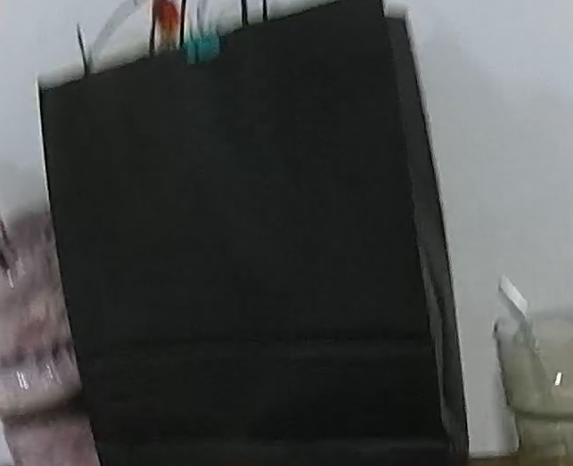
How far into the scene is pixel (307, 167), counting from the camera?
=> Approx. 37.5cm
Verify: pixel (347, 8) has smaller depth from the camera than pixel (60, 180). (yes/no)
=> Yes
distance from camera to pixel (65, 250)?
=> Approx. 44.5cm
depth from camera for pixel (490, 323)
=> Approx. 46.3cm
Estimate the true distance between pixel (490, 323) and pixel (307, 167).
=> Approx. 19.1cm
